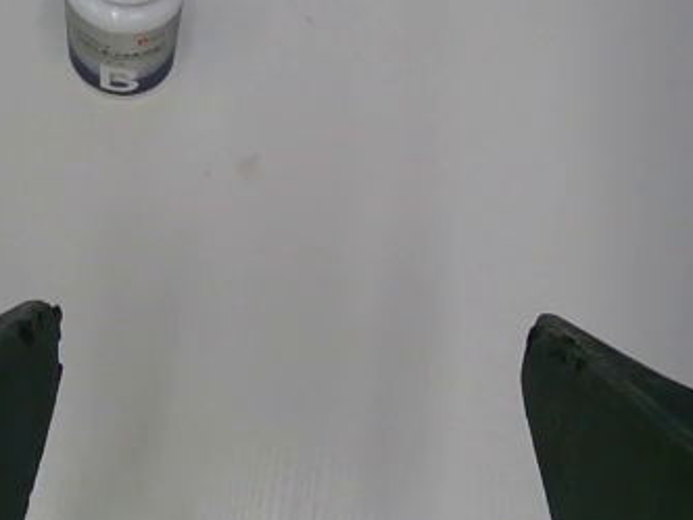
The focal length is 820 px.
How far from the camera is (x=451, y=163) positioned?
1.392 ft

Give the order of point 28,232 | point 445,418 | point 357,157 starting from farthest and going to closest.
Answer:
point 357,157 → point 445,418 → point 28,232

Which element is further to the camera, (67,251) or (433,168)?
(433,168)

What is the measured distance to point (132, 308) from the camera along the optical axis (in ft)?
1.18

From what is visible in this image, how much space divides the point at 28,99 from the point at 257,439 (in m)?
0.19

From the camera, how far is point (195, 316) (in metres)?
0.36

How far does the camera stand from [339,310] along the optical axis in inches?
15.16

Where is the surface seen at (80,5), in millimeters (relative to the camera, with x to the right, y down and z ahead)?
(-109, -104, 323)

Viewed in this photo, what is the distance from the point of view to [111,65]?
1.158 feet

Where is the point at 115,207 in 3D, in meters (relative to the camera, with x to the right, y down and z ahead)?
(-0.106, -0.024, 0.369)

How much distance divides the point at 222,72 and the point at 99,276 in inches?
4.75

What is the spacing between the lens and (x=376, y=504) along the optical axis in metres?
0.36

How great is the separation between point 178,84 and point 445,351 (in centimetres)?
18.3

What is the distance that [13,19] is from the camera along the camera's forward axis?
0.38 metres

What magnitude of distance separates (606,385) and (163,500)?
0.27 m

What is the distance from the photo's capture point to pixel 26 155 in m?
0.36

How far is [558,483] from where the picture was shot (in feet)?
0.43

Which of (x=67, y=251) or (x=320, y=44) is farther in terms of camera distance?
(x=320, y=44)

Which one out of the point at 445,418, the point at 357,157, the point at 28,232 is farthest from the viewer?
the point at 357,157

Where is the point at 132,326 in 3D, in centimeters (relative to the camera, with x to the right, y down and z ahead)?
(-9.4, 2.9, 35.6)

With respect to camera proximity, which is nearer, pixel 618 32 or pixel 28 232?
pixel 28 232

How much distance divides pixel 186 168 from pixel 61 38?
3.50 inches

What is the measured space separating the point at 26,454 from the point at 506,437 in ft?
0.96
